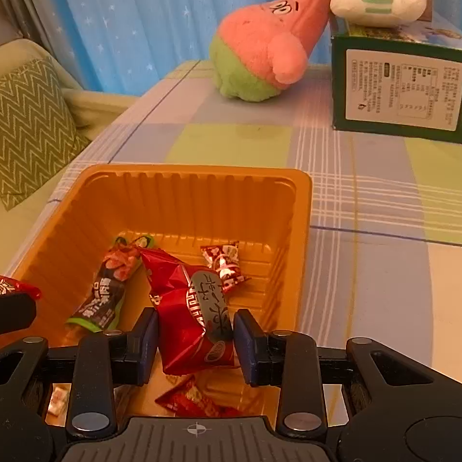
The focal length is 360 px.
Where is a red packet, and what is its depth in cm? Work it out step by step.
Location: (195, 327)
Opposite edges: (180, 260), (201, 369)
Span in pixels = √((201 − 180)² + (369 − 260)²) = 111 px
True span ≈ 4.4 cm
Depth = focal length × true span ÷ span in pixels = 360 × 4.4 ÷ 111 = 14.3 cm
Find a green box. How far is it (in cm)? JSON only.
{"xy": [418, 78], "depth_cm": 34.0}
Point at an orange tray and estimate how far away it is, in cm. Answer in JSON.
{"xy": [187, 207], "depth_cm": 33.0}
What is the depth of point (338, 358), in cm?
8.7
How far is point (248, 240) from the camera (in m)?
0.33
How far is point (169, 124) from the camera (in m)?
0.51
